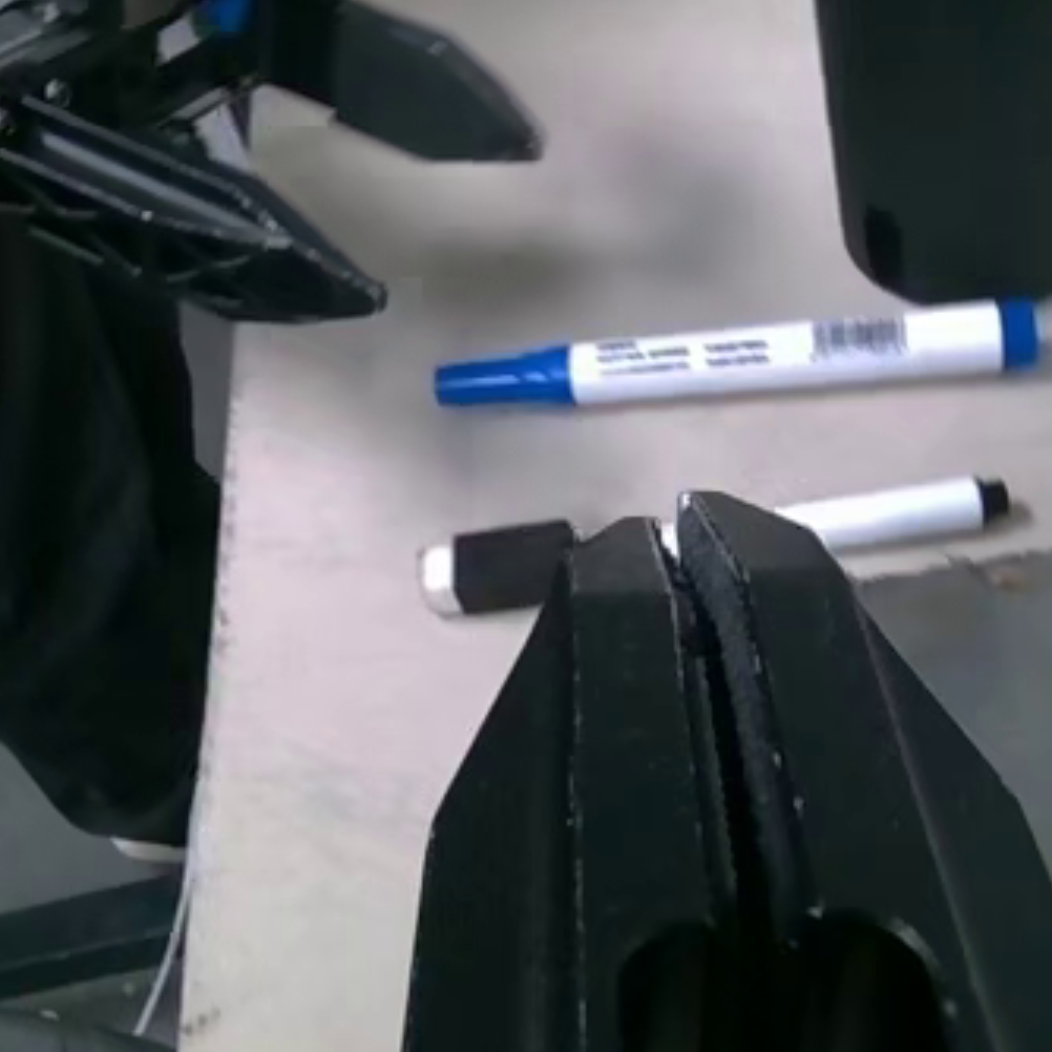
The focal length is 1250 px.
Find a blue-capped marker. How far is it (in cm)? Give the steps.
Position in the image: (996, 335)
Edges: (436, 394), (1037, 333)
Span in pixels = sqrt((1037 - 436)^2 + (394 - 333)^2) = 604 px
True span ≈ 13.1 cm
Depth = focal length * true span / span in pixels = 1250 * 13.1 / 604 = 27.1 cm
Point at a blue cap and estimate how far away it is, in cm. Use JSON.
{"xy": [533, 376], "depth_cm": 27.8}
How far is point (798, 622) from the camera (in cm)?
7.4
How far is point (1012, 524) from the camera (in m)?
0.231
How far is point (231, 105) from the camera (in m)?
0.304
